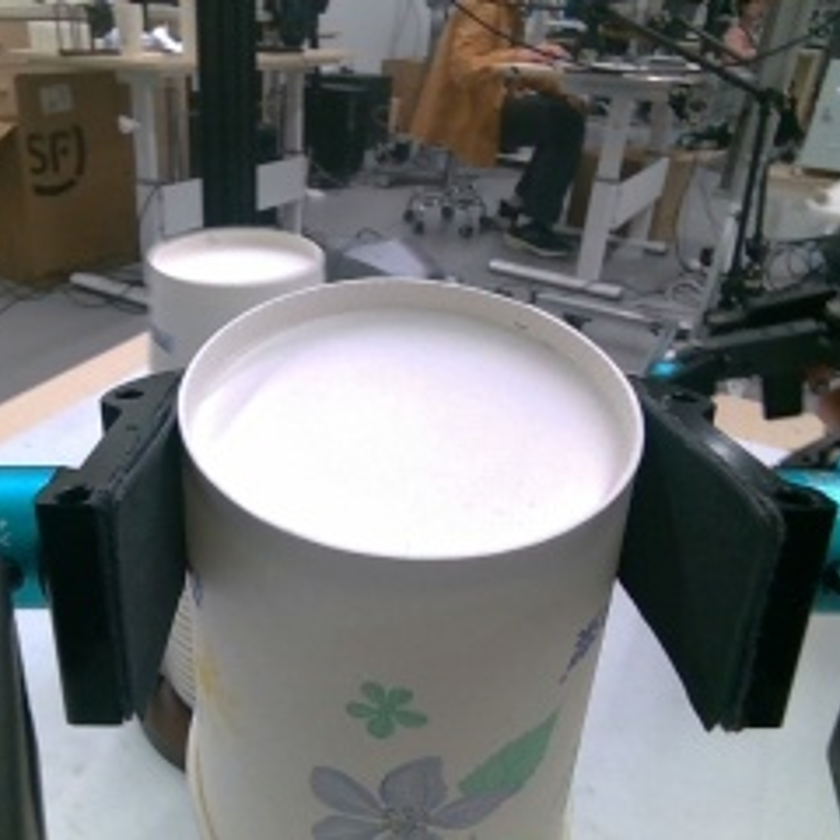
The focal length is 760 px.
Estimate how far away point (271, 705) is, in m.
0.090
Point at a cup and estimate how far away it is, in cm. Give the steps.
Location: (411, 526)
Opposite edges: (190, 560), (617, 560)
Span in the image = 617 - 190 = 427 px
Actual span ~ 5.0 cm
Distance from the camera = focal length * actual span / span in the image = 760 * 5.0 / 427 = 8.9 cm
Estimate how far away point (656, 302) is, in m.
2.653
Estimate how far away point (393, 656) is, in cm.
8.0
